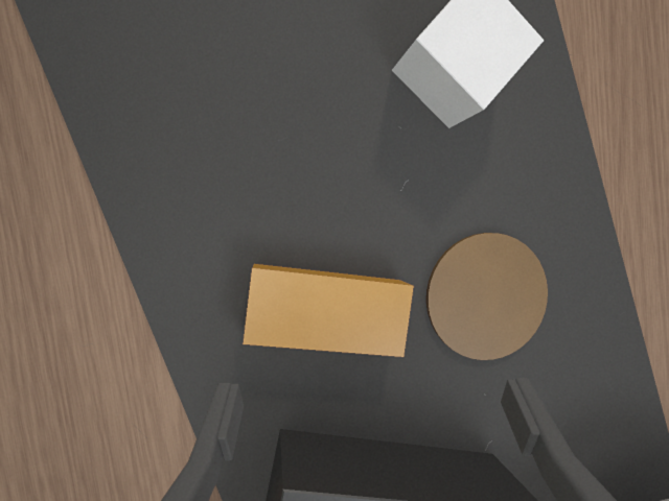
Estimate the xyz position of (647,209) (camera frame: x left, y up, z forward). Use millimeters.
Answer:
(-226, 30, 293)

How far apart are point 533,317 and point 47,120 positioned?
325mm

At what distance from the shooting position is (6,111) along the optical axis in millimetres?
226

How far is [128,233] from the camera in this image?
0.780 feet

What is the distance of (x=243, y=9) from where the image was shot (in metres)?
0.240

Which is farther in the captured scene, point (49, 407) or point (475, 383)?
point (475, 383)

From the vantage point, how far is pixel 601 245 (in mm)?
287

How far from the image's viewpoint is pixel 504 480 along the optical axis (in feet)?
0.822

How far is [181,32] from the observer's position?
23.5 cm

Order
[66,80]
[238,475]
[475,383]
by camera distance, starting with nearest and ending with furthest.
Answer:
[66,80], [238,475], [475,383]

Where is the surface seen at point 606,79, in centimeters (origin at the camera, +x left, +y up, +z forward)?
(-18.9, 11.9, 28.2)

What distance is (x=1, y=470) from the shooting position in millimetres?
237

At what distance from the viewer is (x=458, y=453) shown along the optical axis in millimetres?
274

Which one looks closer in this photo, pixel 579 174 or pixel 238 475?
pixel 238 475

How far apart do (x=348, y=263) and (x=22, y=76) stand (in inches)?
8.40

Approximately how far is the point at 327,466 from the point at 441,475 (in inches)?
2.77

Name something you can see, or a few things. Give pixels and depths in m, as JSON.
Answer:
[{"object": "coaster", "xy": [486, 295], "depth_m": 0.272}, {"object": "block", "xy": [327, 311], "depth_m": 0.234}]

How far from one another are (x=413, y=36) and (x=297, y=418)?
0.835ft
